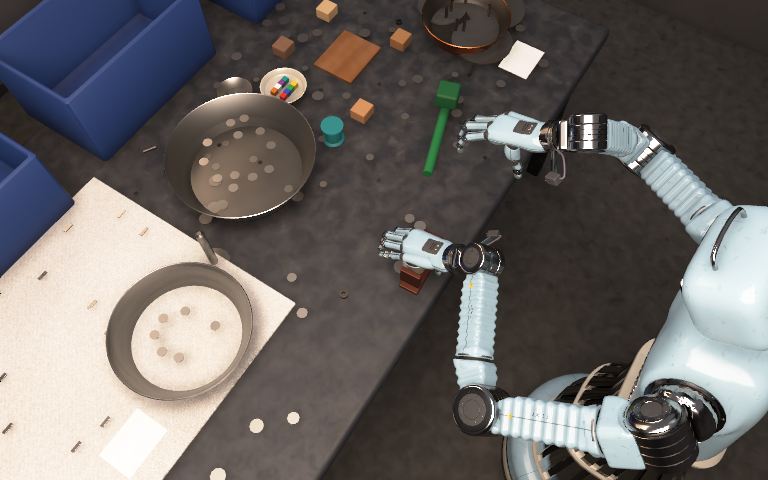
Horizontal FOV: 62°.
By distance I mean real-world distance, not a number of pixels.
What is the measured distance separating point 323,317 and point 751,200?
190.8cm

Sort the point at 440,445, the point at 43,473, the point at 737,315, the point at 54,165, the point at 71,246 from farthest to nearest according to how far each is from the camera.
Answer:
the point at 440,445, the point at 54,165, the point at 71,246, the point at 43,473, the point at 737,315

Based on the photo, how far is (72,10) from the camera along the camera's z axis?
1.69m

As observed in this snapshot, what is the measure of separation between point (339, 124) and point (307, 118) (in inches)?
5.12

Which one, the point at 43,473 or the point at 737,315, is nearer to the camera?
the point at 737,315

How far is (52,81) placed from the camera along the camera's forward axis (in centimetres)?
175.1

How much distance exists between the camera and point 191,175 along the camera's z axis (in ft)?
5.41

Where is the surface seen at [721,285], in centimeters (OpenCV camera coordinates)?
(44.3, 6.0, 83.1)

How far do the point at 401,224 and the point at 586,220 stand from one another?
1.13 meters

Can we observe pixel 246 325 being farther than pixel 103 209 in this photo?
No

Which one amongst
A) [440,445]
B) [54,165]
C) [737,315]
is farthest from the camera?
[440,445]

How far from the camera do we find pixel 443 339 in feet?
7.30

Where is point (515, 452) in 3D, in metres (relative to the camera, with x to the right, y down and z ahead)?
(0.381, 0.616, 1.838)

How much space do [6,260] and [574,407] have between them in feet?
4.30

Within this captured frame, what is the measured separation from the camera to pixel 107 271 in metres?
1.52

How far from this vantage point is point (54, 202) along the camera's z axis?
154.1cm

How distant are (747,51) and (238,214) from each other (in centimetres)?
248.4

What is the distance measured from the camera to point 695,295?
2.807 feet

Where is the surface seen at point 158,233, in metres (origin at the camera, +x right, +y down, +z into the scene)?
(-0.557, -0.016, 1.565)

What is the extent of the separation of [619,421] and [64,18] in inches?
64.98

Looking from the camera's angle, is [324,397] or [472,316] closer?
[472,316]

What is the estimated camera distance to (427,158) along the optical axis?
5.442ft

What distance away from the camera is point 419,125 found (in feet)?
5.69
